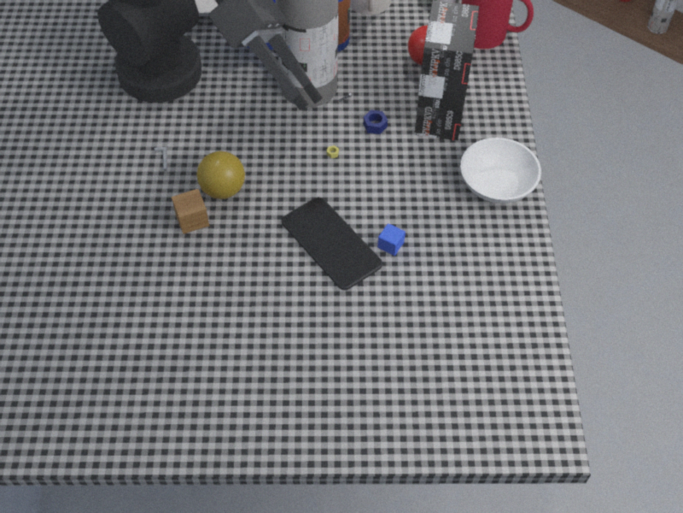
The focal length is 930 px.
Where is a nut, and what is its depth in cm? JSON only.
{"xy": [375, 117], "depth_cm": 138.9}
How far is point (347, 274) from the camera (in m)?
1.228
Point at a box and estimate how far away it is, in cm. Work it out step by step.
Location: (446, 69)
Edge pixels: (422, 67), (469, 73)
Span in pixels = √((469 − 422)² + (73 − 67)²) = 47 px
Actual span ≈ 6.5 cm
Distance from the camera = focal length × actual span ÷ span in pixels = 930 × 6.5 ÷ 47 = 128.6 cm
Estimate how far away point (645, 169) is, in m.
2.229
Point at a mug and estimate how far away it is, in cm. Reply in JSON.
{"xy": [496, 21], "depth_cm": 144.0}
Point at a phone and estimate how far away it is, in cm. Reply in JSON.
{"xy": [331, 243], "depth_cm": 125.7}
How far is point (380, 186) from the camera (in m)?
1.324
